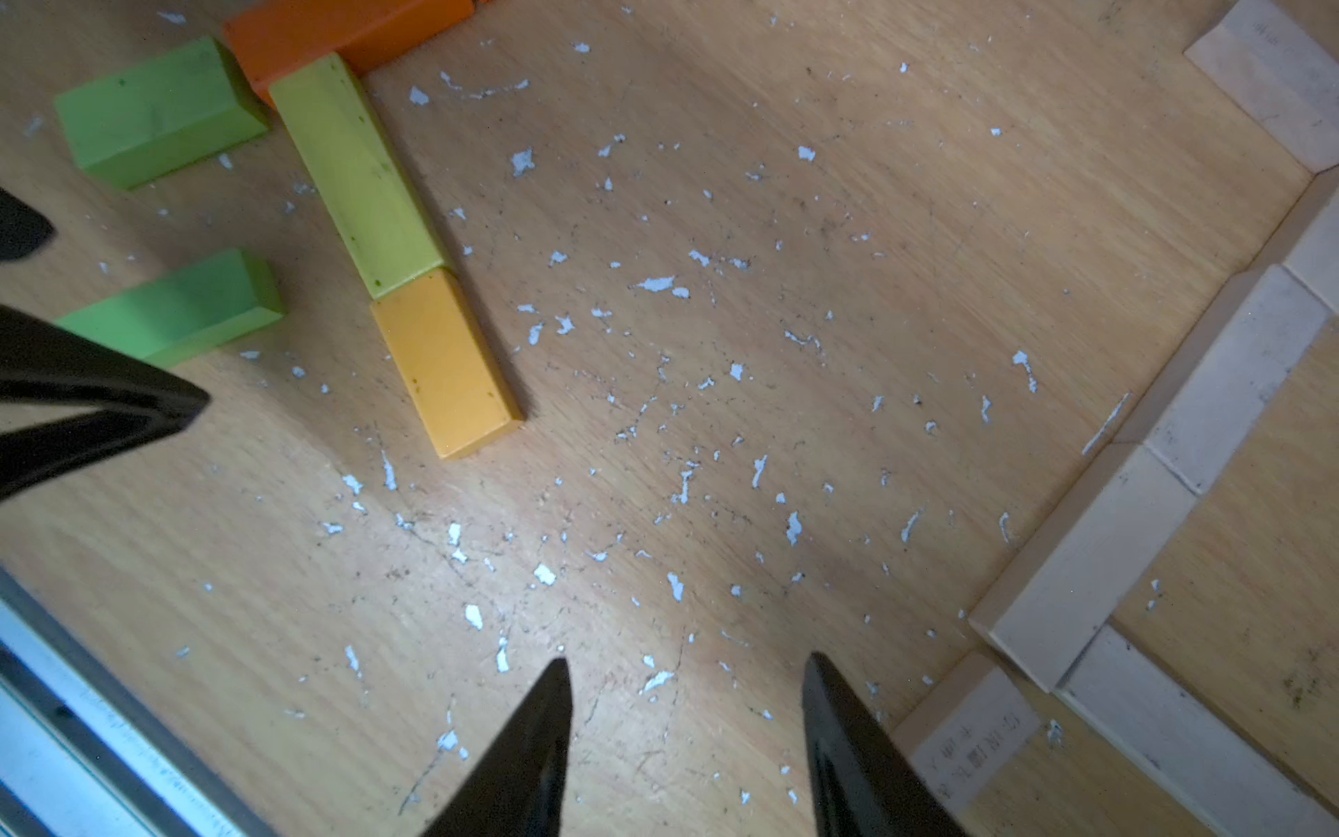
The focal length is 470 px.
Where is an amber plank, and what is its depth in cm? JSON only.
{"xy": [449, 361], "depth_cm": 16.8}
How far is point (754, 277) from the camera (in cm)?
19.0
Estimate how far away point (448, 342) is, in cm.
16.9
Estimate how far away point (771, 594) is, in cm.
17.8
